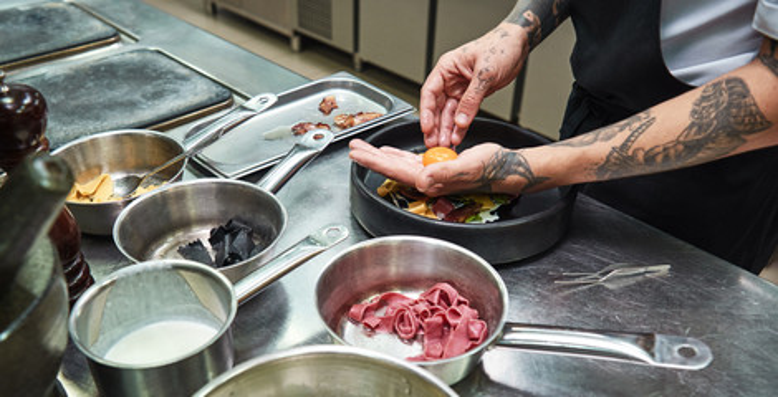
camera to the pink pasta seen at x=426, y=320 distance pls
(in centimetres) About 77.4cm.
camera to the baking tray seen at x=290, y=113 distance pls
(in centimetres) About 113.7cm.
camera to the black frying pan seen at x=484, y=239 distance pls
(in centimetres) About 84.3cm.
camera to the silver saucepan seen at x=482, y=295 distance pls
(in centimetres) About 79.7cm.
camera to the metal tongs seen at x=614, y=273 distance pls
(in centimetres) About 86.5cm.
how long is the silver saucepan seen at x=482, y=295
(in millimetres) About 354mm.
